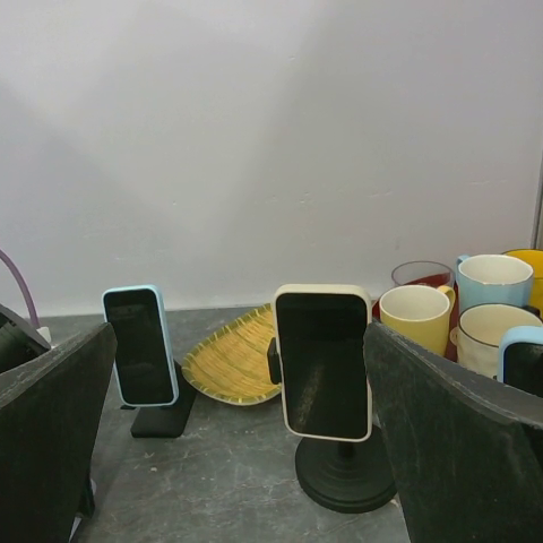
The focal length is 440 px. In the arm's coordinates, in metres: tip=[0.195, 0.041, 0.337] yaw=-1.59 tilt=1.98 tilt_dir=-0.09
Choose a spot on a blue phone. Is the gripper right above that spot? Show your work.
Blue phone: pixel (146, 376)
Where the gripper would land: below the image
Gap right in the image ~ -0.161 m
Gap up in the image ~ 0.304 m
Image right, in the arm's axes = (cos(yaw), sin(yaw)) = (cos(-1.59), sin(-1.59)) = (-0.019, -1.000)
Image up, in the arm's axes = (-sin(yaw), cos(yaw)) = (1.000, -0.019)
Move = gap right * image right + gap up * image up = -0.161 * (-0.019, -1.000) + 0.304 * (1.000, -0.019) = (0.307, 0.155) m
New position = tip + move = (0.195, 0.041) + (0.307, 0.155) = (0.502, 0.196) m
Length of the move = sqrt(0.307**2 + 0.155**2) = 0.344 m
Lined up (within 0.02 m)? 0.344 >= 0.02, so no
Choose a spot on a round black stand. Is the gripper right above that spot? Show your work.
Round black stand: pixel (344, 475)
Where the gripper would land: below the image
Gap right in the image ~ 0.049 m
Gap up in the image ~ 0.187 m
Image right, in the arm's axes = (cos(yaw), sin(yaw)) = (cos(-1.59), sin(-1.59)) = (-0.019, -1.000)
Image up, in the arm's axes = (-sin(yaw), cos(yaw)) = (1.000, -0.019)
Move = gap right * image right + gap up * image up = 0.049 * (-0.019, -1.000) + 0.187 * (1.000, -0.019) = (0.186, -0.053) m
New position = tip + move = (0.195, 0.041) + (0.186, -0.053) = (0.381, -0.012) m
Length of the move = sqrt(0.186**2 + (-0.053)**2) = 0.193 m
Lined up (within 0.02 m)? 0.193 >= 0.02, so no
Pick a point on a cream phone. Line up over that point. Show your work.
Cream phone: pixel (321, 319)
Where the gripper would land: below the image
Gap right in the image ~ 0.044 m
Gap up in the image ~ 0.165 m
Image right, in the arm's axes = (cos(yaw), sin(yaw)) = (cos(-1.59), sin(-1.59)) = (-0.019, -1.000)
Image up, in the arm's axes = (-sin(yaw), cos(yaw)) = (1.000, -0.019)
Move = gap right * image right + gap up * image up = 0.044 * (-0.019, -1.000) + 0.165 * (1.000, -0.019) = (0.164, -0.047) m
New position = tip + move = (0.195, 0.041) + (0.164, -0.047) = (0.359, -0.006) m
Length of the move = sqrt(0.164**2 + (-0.047)**2) = 0.171 m
Lined up already (within 0.02 m)? 0.171 >= 0.02, so no
